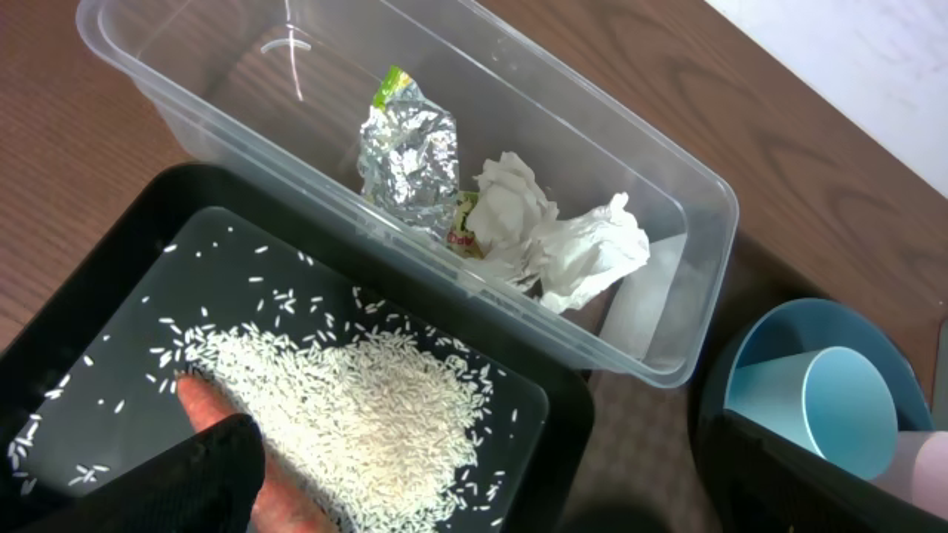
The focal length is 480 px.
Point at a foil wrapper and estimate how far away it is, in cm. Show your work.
Location: (409, 131)
Edge pixels: (363, 125), (458, 175)
Size in the image = √((458 - 363)² + (175 - 125)²) = 107 px
Actual size ≈ 6.4 cm
Depth = focal length × actual size / size in the image = 480 × 6.4 / 107 = 28.7 cm
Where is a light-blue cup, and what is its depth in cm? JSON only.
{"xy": [794, 384], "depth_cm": 28.4}
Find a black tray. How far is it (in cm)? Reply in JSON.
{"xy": [199, 208], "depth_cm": 26.9}
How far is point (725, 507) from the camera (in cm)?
8.7
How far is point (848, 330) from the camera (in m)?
0.366
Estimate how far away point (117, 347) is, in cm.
24.5
